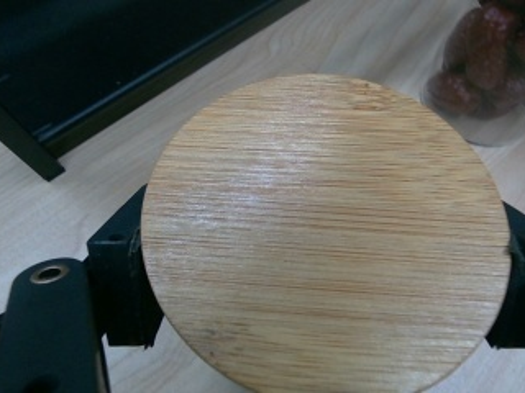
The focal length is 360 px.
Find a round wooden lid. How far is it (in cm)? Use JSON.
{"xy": [324, 228], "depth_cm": 7.2}
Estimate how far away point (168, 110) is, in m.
0.190
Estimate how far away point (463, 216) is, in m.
0.074
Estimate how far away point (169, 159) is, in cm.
7.9
